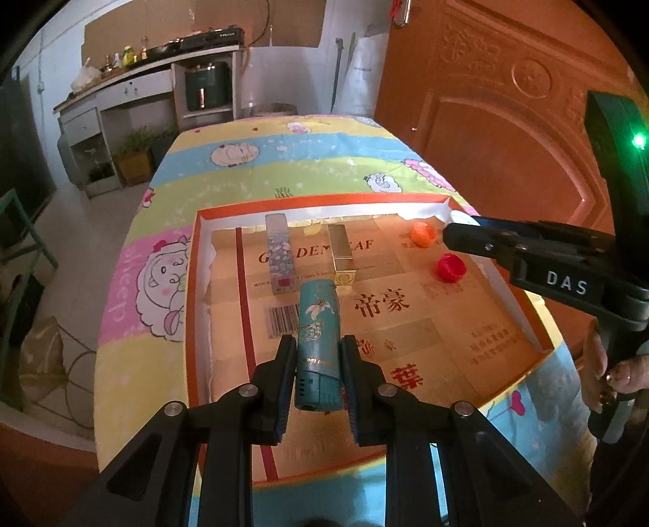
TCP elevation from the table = 0.05 meters.
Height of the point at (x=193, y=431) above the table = 0.09 meters.
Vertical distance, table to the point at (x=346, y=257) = 0.02 meters.
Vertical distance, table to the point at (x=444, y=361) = 0.00 meters.
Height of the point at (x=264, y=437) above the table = 0.09 meters.
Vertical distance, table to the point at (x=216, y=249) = 0.00 meters.
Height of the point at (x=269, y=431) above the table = 0.09 meters.
